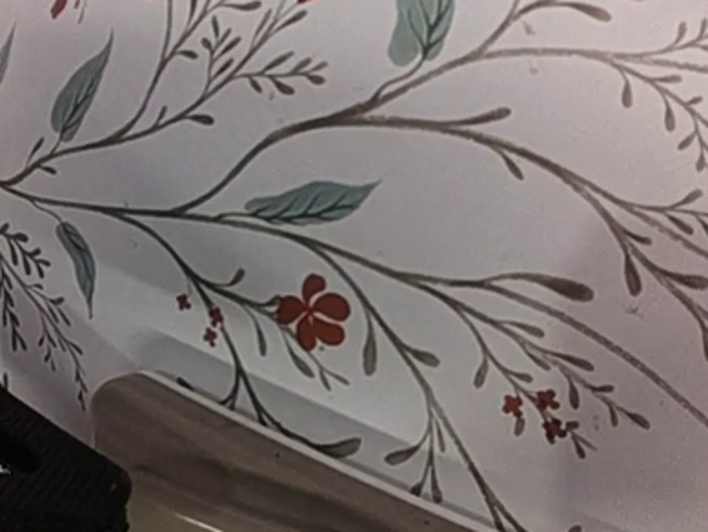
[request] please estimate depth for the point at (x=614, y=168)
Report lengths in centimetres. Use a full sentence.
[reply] The point at (x=614, y=168) appears at a camera distance of 10 centimeters.
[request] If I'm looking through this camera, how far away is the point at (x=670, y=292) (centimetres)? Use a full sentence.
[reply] The point at (x=670, y=292) lies at roughly 9 centimeters from the camera.
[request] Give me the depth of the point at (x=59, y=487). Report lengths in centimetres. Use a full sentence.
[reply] The scene depth at the point at (x=59, y=487) is 9 centimeters.
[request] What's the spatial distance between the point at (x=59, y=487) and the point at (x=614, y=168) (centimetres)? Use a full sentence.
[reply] The distance separating the point at (x=59, y=487) and the point at (x=614, y=168) is roughly 10 centimeters.
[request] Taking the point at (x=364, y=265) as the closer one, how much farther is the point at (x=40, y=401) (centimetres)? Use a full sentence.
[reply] The camera's distance to the point at (x=40, y=401) is greater than its distance to the point at (x=364, y=265) by 5 centimeters.
